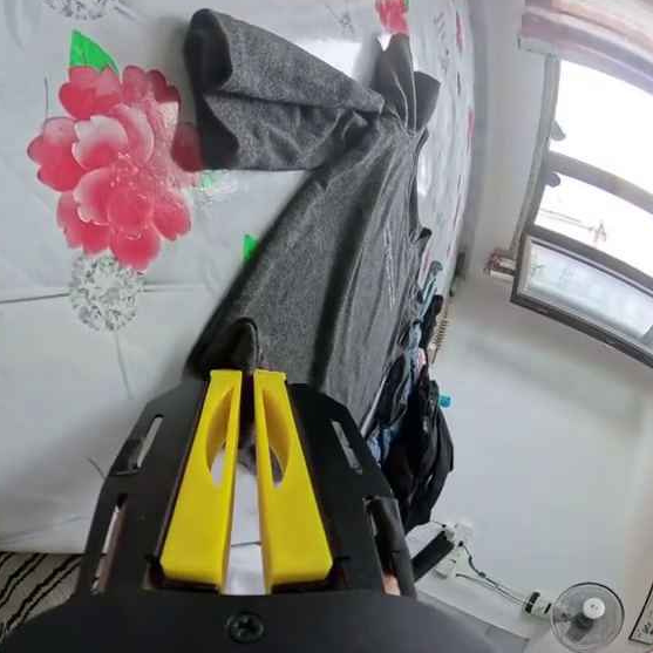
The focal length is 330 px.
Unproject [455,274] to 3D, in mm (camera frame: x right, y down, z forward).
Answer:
(970, -395, 2422)

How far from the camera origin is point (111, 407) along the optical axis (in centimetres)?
11.5

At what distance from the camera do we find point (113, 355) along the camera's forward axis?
0.111 metres

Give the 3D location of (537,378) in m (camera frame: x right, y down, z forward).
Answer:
(1.431, 0.291, 2.001)

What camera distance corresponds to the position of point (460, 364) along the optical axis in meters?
2.167

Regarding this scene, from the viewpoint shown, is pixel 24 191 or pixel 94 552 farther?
pixel 24 191

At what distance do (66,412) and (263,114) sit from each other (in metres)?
0.172

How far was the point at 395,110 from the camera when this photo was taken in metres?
0.278

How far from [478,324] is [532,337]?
40.5 cm

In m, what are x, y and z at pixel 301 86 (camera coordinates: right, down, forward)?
(-0.007, -0.140, 0.166)

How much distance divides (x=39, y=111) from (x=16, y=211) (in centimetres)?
3.3

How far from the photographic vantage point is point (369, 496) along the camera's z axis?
0.248 ft

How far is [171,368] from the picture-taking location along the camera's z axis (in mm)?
145

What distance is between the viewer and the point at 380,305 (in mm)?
475

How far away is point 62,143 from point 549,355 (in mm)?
2578

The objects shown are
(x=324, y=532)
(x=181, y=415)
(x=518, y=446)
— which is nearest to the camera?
(x=324, y=532)

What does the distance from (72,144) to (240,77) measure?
0.280 feet

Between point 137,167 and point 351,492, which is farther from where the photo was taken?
point 137,167

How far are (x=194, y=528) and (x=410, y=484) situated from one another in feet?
3.154

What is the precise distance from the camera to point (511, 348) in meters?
2.142

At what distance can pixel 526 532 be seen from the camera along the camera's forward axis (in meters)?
1.529

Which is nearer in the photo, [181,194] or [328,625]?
[328,625]

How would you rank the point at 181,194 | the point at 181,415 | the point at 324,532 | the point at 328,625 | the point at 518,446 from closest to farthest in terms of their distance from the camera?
the point at 328,625, the point at 324,532, the point at 181,415, the point at 181,194, the point at 518,446
